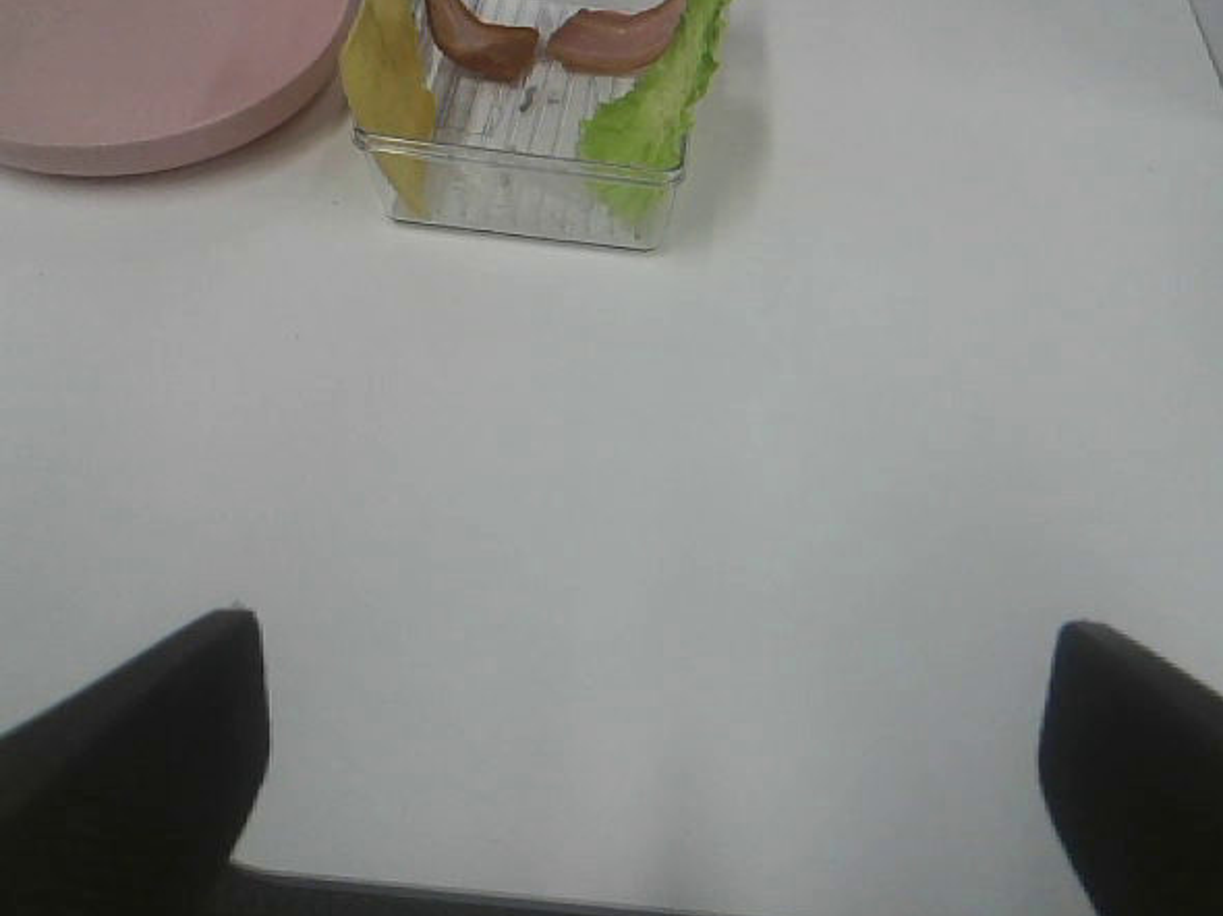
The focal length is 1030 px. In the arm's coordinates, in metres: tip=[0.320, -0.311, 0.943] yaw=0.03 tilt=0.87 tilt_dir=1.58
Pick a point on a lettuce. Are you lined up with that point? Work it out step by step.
Lettuce: at (643, 127)
Going straight down, the gripper lands at: (621, 874)
Error right in the picture ≈ 0.003 m
Error up in the picture ≈ 0.282 m
Picture right, in the arm's axes = (cos(yaw), sin(yaw)) = (cos(0.03), sin(0.03)) = (1.000, 0.030)
Picture up, in the arm's axes = (-sin(yaw), cos(yaw)) = (-0.030, 1.000)
Move = error right × picture right + error up × picture up = 0.003 × (1.000, 0.030) + 0.282 × (-0.030, 1.000) = (-0.005, 0.282) m
New position = tip + move = (0.320, -0.311) + (-0.005, 0.282) = (0.315, -0.029) m
Distance to move = √((-0.005)² + 0.282²) = 0.282 m
Lined up (within 0.02 m)? 0.282 ≥ 0.02, so no
